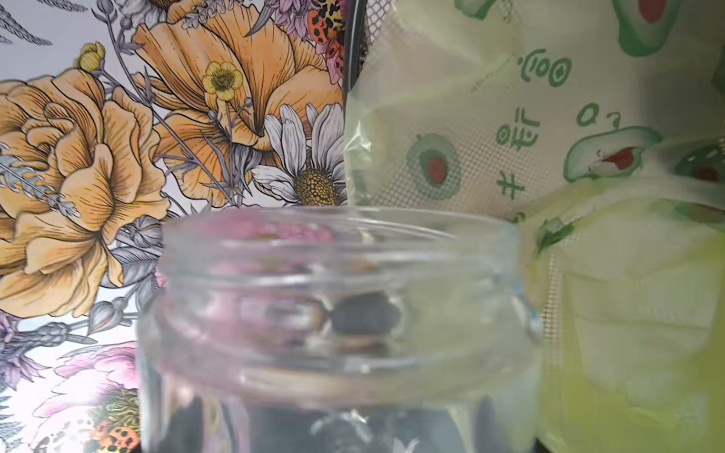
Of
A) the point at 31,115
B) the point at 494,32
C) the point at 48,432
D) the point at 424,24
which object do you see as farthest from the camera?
the point at 48,432

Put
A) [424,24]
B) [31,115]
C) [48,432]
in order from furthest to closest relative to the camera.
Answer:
[48,432] → [31,115] → [424,24]

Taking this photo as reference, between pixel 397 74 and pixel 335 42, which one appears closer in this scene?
pixel 397 74

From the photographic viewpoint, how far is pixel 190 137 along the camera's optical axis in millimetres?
556

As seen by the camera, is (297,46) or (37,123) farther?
(297,46)

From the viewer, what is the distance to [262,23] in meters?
0.578

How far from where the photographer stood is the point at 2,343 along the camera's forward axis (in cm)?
48.2

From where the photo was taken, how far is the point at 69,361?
0.529 meters

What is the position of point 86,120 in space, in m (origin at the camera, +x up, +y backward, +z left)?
(0.144, -0.485, 0.402)

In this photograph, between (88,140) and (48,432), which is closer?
(88,140)

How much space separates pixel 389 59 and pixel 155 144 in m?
0.493

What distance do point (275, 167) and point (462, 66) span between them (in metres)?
0.483

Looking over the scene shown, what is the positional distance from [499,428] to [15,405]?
732 millimetres

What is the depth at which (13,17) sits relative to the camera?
0.431 metres

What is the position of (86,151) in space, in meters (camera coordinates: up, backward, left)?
(0.103, -0.492, 0.408)

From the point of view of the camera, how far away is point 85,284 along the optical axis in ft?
1.706

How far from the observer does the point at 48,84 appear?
0.458m

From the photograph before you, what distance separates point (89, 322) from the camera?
0.533 metres

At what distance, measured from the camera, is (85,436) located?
558 millimetres

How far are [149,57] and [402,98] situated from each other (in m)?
0.495

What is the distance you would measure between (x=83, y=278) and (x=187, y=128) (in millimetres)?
271

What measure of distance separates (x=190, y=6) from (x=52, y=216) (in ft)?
1.175

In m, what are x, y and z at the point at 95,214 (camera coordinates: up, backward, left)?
(0.016, -0.509, 0.410)
